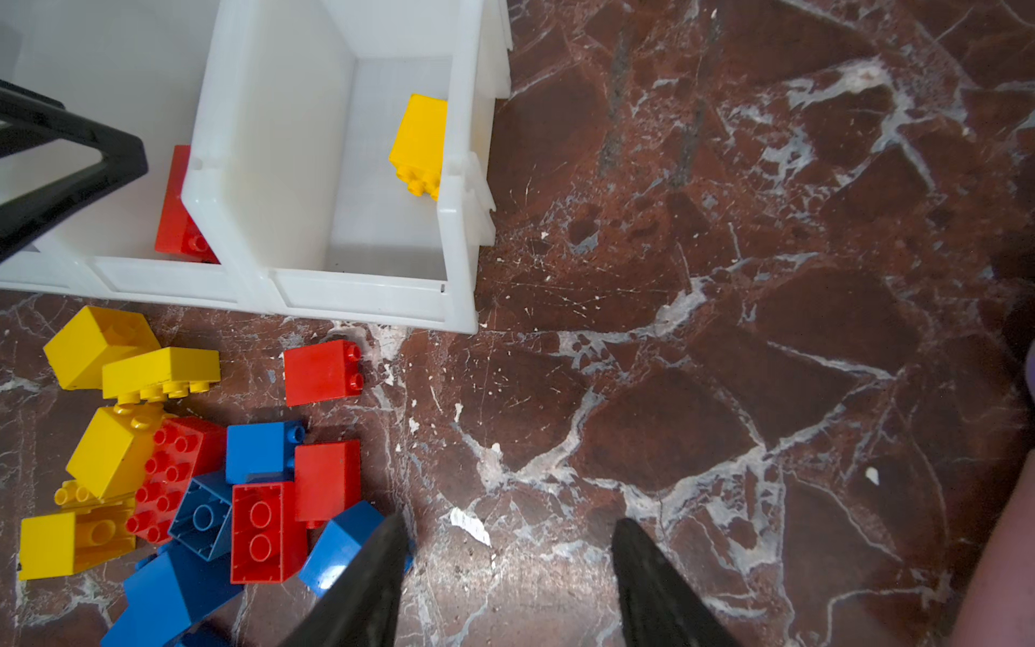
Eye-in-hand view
<question>If the robot clears objects from right to left in the image, which does it pick first, the yellow brick seen at (156, 376) or the red lego seen at (321, 369)?
[A] the yellow brick
[B] the red lego</question>
<answer>B</answer>
<question>Along the camera's left-right direction, which way would the red lego seen at (321, 369) have to move to get farther from the yellow brick seen at (156, 376): right or left?
[A] right
[B] left</question>
<answer>A</answer>
<question>Is the blue lego seen at (260, 446) most distant from the right or left edge of the photo?
[A] left
[B] right</question>
<answer>B</answer>
